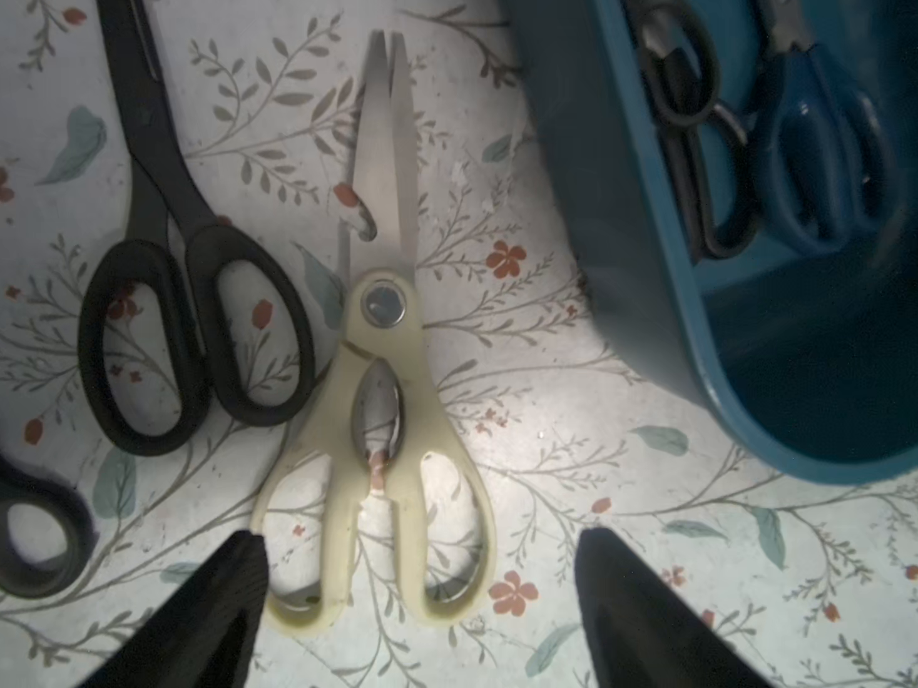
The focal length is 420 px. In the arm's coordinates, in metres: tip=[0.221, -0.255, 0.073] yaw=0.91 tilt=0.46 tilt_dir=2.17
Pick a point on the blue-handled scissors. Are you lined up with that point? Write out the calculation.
Blue-handled scissors: at (823, 162)
Going straight down, the gripper lands at: (393, 454)
Error right in the image ≈ 0.157 m
Error up in the image ≈ 0.098 m
Image right, in the arm's axes = (cos(yaw), sin(yaw)) = (cos(0.91), sin(0.91)) = (0.614, 0.790)
Image up, in the arm's axes = (-sin(yaw), cos(yaw)) = (-0.790, 0.614)
Move = error right × image right + error up × image up = 0.157 × (0.614, 0.790) + 0.098 × (-0.790, 0.614) = (0.019, 0.184) m
Target = tip + move = (0.221, -0.255) + (0.019, 0.184) = (0.240, -0.071) m
Distance to move = √(0.019² + 0.184²) = 0.185 m
Lined up (within 0.02 m)? 0.185 ≥ 0.02, so no
